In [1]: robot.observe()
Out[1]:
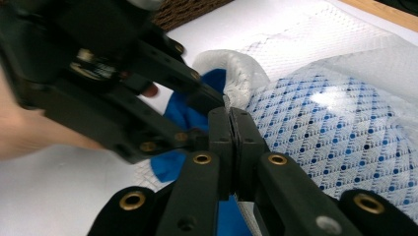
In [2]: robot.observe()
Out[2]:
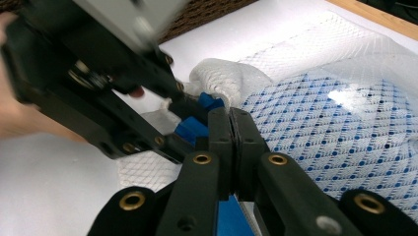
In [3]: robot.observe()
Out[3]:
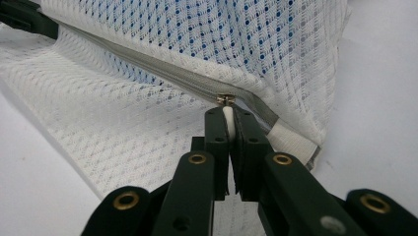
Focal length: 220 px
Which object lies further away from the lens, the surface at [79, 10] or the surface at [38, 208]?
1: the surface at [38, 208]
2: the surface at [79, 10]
2: the surface at [79, 10]
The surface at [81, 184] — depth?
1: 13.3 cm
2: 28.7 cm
1: 13.3 cm
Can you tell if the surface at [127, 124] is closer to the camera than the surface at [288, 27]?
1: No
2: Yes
1: No
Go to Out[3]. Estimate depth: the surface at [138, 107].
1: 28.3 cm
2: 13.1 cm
2: 13.1 cm
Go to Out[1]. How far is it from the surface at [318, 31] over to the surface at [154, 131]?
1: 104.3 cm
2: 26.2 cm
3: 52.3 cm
2: 26.2 cm
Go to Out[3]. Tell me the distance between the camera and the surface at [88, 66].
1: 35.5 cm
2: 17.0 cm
2: 17.0 cm
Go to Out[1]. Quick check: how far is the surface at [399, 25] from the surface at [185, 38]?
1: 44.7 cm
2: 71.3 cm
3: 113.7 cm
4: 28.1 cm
4: 28.1 cm
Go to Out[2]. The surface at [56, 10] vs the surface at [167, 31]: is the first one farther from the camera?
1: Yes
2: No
2: No
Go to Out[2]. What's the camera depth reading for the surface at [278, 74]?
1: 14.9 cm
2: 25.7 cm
2: 25.7 cm
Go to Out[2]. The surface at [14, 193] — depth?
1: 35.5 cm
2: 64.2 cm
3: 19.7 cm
3: 19.7 cm
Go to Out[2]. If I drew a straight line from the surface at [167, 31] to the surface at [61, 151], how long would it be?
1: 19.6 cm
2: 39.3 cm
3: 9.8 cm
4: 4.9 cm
1: 19.6 cm
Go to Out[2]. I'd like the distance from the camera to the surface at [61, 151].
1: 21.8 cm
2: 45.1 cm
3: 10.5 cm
1: 21.8 cm
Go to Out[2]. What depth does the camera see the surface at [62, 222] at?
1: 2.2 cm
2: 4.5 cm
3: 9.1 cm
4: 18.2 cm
4: 18.2 cm
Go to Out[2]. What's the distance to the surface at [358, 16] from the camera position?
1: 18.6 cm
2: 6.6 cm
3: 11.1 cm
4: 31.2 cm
4: 31.2 cm
